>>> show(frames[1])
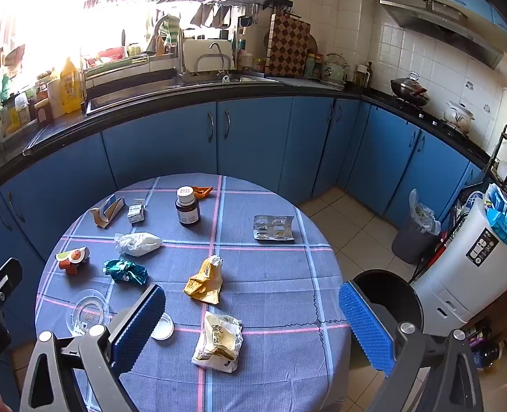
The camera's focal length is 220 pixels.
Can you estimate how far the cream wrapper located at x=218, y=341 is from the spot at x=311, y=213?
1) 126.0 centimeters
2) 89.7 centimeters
1)
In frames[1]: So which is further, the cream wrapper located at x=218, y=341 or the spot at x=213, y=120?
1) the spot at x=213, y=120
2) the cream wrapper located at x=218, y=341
1)
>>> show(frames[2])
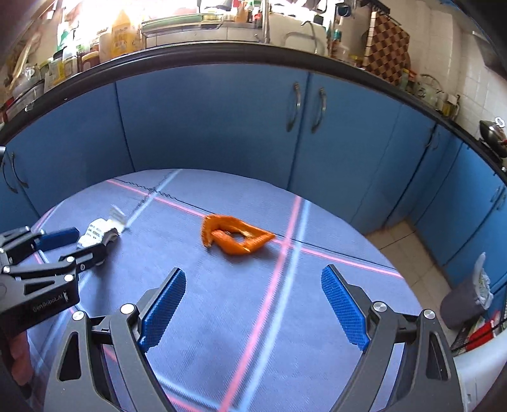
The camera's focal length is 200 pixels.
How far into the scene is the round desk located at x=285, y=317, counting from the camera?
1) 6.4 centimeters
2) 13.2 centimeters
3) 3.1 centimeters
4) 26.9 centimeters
2)
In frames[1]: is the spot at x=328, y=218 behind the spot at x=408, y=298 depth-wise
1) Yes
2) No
1)
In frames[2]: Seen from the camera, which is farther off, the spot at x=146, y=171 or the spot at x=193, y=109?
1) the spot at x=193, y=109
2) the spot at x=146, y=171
1)
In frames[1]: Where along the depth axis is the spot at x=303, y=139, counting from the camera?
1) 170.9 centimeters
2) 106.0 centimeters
2)
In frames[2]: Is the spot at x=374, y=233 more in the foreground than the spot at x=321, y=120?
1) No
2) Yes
1)
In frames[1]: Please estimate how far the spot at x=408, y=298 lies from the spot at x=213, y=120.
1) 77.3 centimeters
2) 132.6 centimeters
1)
